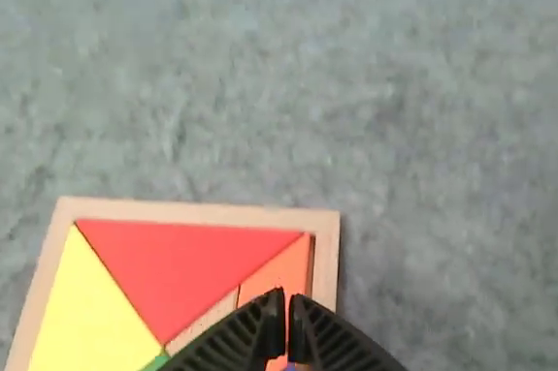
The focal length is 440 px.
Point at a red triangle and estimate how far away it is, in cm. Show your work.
Location: (173, 270)
Edge pixels: (183, 328), (188, 225)
Apparent span = √((188 − 183)² + (328 − 225)²) = 103 px
Physical span ≈ 4.3 cm
Depth = focal length × physical span / apparent span = 440 × 4.3 / 103 = 18.4 cm
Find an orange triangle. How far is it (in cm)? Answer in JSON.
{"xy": [287, 270], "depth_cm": 17.4}
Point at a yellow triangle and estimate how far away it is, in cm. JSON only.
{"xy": [95, 343], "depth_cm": 16.5}
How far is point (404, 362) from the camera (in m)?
0.166
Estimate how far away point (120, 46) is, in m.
0.239
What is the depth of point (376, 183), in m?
0.195
